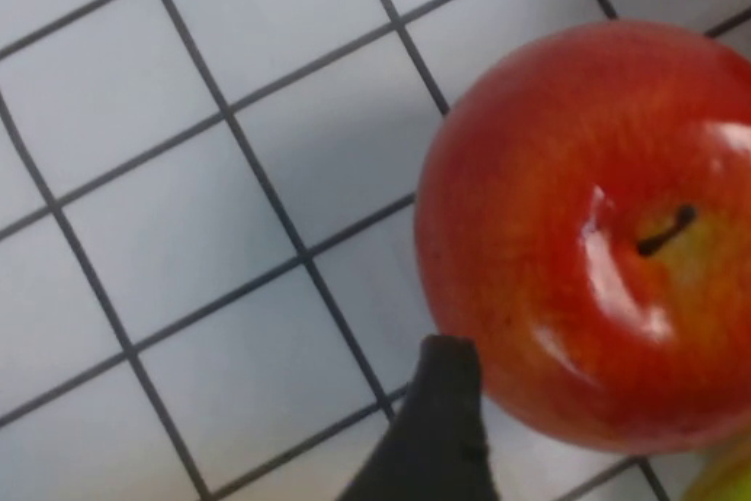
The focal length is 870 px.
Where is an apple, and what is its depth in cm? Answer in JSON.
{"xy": [628, 225], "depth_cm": 14.5}
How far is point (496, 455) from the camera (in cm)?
21.0
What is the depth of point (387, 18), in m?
0.221
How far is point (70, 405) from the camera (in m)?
0.214
